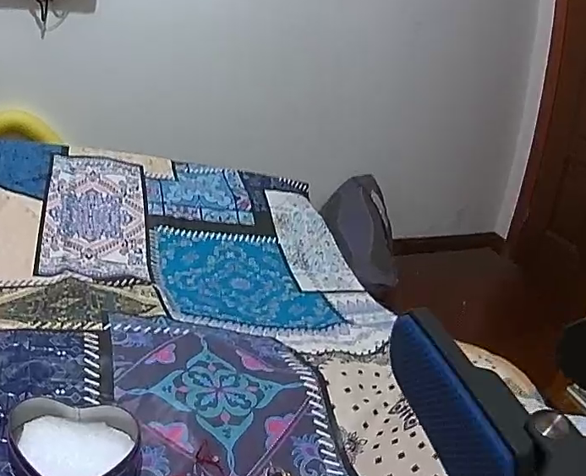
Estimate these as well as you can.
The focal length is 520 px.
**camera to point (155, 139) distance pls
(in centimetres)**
157.6 cm

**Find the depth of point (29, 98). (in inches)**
53.6 in

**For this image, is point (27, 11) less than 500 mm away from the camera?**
No

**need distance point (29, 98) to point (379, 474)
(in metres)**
1.422 m

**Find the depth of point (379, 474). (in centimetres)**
40.4 cm

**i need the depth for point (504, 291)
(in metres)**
2.059 m

